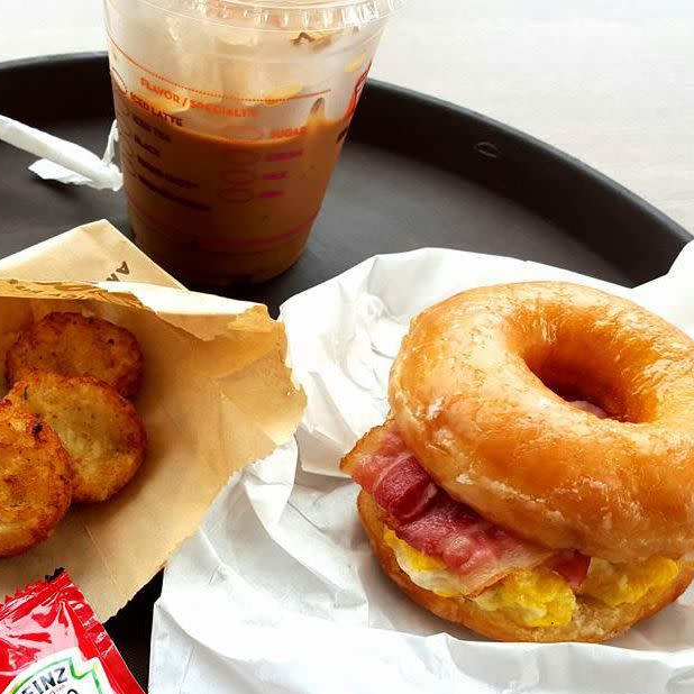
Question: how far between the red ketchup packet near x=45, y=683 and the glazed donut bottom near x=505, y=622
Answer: 10.8 centimeters.

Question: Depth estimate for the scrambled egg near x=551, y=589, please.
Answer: 33.3 centimeters.

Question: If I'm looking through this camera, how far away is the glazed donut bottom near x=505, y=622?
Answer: 33.5 centimeters.

